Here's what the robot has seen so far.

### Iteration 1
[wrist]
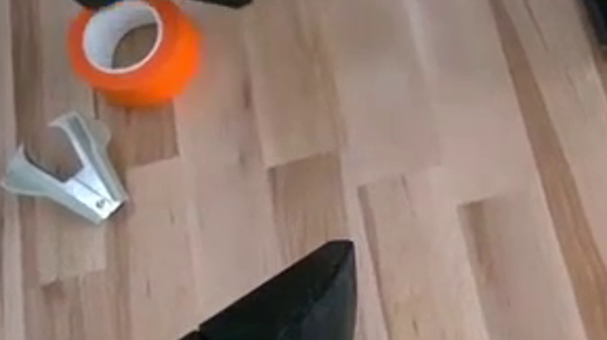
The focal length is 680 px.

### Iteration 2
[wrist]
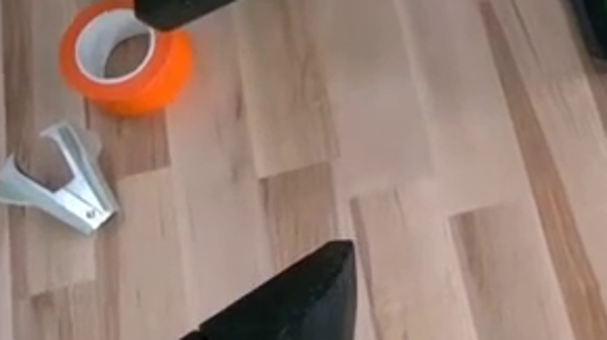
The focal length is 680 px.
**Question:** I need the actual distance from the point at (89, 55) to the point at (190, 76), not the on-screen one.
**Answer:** 5.2 cm

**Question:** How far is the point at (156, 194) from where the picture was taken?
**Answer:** 37.7 cm

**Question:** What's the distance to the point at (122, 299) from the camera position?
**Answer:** 36.5 cm

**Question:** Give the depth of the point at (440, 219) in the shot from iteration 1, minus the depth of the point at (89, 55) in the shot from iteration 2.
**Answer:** -6.0 cm

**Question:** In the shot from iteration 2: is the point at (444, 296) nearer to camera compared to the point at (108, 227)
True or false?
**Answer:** true

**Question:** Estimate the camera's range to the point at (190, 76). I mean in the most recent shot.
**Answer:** 39.3 cm

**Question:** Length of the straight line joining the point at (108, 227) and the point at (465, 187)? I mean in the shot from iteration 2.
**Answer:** 18.5 cm

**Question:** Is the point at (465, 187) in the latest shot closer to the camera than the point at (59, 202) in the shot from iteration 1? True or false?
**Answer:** true

